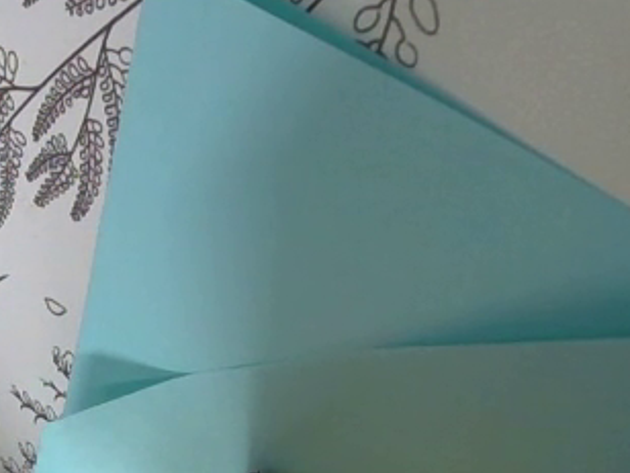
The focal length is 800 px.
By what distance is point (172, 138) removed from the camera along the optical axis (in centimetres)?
8.2

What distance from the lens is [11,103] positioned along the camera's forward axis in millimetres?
97

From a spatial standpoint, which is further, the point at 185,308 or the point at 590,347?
the point at 185,308

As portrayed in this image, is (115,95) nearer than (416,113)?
No

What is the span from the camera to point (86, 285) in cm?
10.1

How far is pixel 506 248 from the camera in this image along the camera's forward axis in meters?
0.06

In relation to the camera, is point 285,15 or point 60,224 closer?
point 285,15

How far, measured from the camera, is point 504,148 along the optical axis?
62mm

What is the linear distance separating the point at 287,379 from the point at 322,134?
27 mm

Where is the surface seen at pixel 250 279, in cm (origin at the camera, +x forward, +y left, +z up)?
(8.2, 0.7, -0.4)

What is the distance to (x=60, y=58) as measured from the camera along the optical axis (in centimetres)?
8.9

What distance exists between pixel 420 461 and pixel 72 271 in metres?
0.05

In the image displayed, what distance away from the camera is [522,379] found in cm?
6.7

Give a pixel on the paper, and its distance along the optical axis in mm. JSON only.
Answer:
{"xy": [571, 441], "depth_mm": 66}

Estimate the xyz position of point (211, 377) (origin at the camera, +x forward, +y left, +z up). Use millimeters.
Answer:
(90, 12, -16)

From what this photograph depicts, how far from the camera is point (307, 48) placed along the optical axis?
0.07 meters
